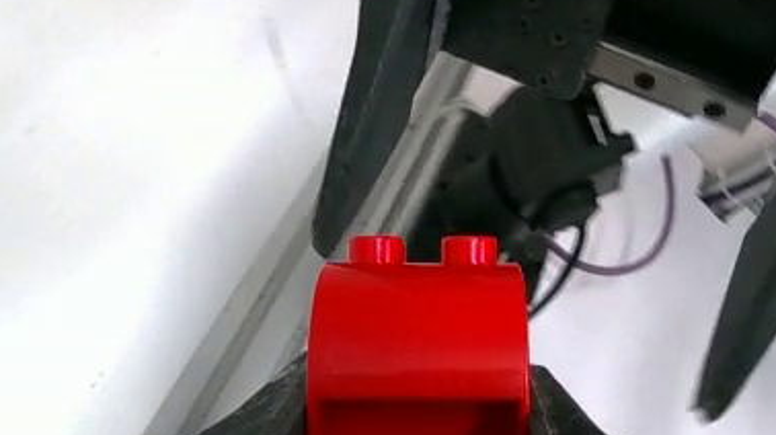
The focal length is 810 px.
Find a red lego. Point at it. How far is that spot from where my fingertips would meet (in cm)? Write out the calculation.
Where the fingertips would meet: pixel (422, 378), depth ~ 14.9 cm
Red lego: pixel (417, 394), depth ~ 11.5 cm
Forward = object depth - fingertip depth = 11.5 - 14.9 = -3.4 cm
Right of the fingertips ~ 0.1 cm
Down from the fingertips ~ -0.1 cm
Straight-line distance = sqrt(forward**2 + right**2 + down**2) = sqrt((-3.4)**2 + 0.1**2 + (-0.1)**2) = 3.4 cm
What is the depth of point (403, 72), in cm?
18.7
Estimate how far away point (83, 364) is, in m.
0.39
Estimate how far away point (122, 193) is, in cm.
44.0
